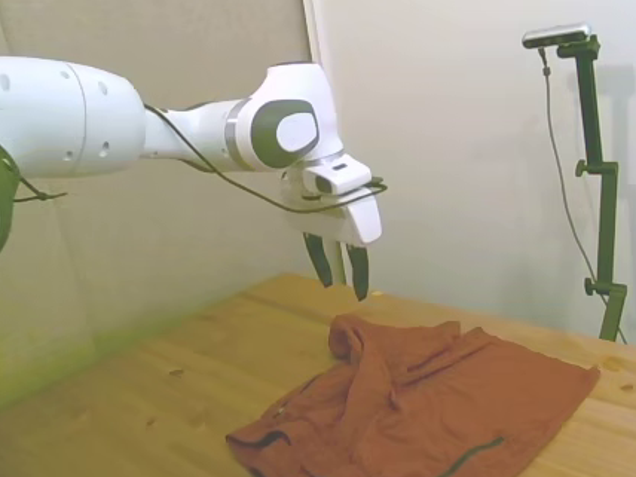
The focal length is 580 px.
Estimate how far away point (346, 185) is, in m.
0.770
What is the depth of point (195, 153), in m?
0.757
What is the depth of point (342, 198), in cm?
77.3
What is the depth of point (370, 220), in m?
0.788
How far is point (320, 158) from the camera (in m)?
0.795
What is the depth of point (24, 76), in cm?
47.5
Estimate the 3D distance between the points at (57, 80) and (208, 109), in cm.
27.1
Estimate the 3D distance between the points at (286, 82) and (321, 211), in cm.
19.3
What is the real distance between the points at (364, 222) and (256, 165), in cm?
16.3
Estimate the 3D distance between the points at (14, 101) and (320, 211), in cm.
44.1
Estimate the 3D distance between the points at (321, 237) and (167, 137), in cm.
29.2
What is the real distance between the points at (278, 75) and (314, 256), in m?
0.299
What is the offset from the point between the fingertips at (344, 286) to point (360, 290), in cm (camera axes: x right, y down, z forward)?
2.6, 0.1, -4.3
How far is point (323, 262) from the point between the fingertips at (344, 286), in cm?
5.2
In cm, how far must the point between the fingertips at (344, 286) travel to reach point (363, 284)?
5.3
